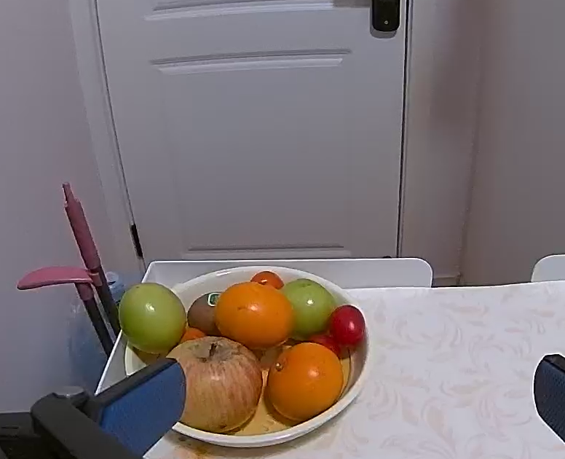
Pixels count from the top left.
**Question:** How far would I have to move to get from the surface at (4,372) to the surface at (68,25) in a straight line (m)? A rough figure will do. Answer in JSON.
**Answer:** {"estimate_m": 0.81}

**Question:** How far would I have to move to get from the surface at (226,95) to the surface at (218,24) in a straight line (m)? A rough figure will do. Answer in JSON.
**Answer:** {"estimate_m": 0.18}

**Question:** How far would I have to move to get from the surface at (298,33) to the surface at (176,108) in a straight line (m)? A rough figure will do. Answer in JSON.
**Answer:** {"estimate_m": 0.36}

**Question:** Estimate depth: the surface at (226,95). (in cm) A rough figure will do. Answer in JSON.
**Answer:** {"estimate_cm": 132}

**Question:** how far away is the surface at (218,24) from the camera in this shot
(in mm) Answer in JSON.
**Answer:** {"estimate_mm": 1227}

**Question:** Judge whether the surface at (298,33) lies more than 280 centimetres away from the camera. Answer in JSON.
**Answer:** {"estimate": false}

